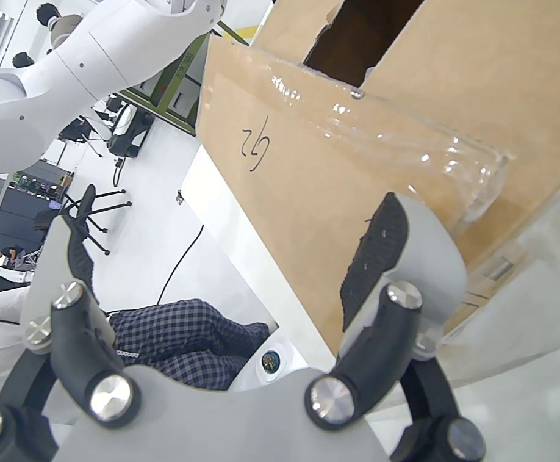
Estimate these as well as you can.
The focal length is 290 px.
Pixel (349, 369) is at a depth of 70 millimetres.
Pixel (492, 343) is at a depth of 253 millimetres.
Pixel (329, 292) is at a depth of 165 millimetres.
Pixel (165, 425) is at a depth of 55 millimetres.
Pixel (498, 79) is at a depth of 131 millimetres.
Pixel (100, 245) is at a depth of 3028 millimetres.
